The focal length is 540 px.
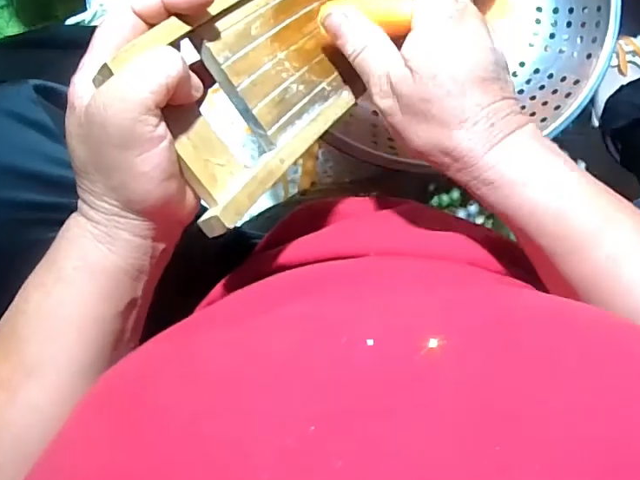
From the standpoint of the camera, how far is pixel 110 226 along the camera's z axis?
0.758 ft

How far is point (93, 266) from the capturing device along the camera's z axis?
23.0 centimetres

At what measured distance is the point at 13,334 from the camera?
23.0 cm

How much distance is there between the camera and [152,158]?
21.9 centimetres

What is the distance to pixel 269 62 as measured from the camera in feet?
0.892

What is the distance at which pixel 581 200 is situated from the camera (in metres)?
0.249

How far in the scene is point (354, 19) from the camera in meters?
0.269

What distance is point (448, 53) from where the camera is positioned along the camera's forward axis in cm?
24.8
